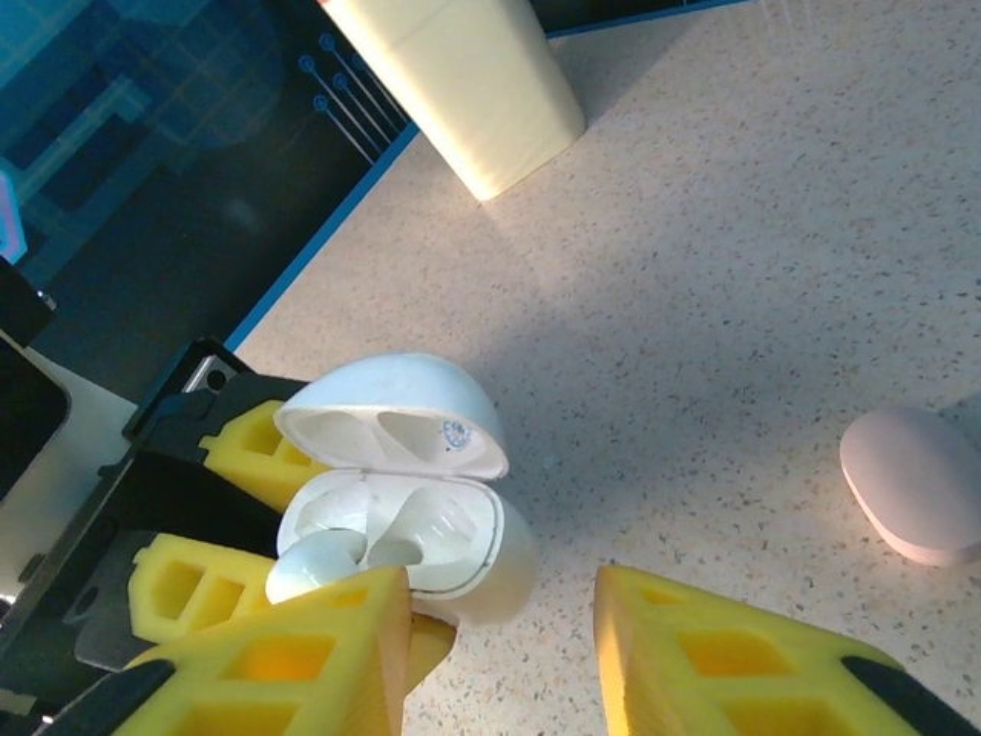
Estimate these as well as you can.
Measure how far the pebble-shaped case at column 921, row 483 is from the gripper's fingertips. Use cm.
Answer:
19.1
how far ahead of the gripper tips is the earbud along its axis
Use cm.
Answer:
0.6
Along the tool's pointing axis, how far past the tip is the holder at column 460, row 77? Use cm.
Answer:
44.3
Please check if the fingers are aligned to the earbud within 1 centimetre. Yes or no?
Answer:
No
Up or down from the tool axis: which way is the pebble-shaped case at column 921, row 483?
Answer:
down
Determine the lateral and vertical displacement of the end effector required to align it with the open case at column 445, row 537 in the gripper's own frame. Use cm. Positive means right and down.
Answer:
-0.9, -0.6
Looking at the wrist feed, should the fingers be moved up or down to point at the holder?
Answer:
up
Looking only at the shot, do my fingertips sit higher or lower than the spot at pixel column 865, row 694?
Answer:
Higher
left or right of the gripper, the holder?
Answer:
left
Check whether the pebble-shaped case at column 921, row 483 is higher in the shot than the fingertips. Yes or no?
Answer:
Yes
